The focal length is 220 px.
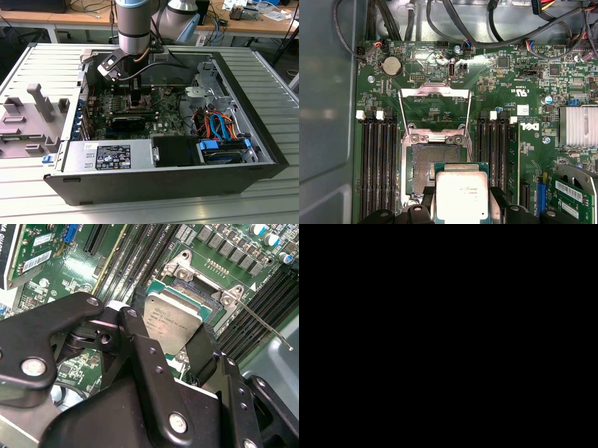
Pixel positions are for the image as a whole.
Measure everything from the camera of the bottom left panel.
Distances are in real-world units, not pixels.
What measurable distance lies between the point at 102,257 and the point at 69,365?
0.413 ft

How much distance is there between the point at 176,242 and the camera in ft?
0.552

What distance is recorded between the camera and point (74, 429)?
0.055m

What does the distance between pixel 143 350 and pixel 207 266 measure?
0.403 ft

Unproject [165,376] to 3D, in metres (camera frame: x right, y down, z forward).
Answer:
(0.006, 0.014, 0.078)

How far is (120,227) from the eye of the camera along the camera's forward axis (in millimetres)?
165

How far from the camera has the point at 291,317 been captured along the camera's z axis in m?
0.198

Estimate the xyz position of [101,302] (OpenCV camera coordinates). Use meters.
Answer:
(-0.024, -0.017, 0.110)

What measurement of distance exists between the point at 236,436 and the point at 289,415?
47mm

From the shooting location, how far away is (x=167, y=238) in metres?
0.166

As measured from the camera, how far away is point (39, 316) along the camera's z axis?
8.0cm

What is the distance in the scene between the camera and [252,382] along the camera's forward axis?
11.4cm

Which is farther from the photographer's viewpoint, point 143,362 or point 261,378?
point 261,378

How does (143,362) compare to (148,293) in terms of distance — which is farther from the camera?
(148,293)

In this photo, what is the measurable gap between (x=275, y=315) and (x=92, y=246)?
0.170 metres

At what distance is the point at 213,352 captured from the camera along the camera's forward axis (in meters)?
0.127
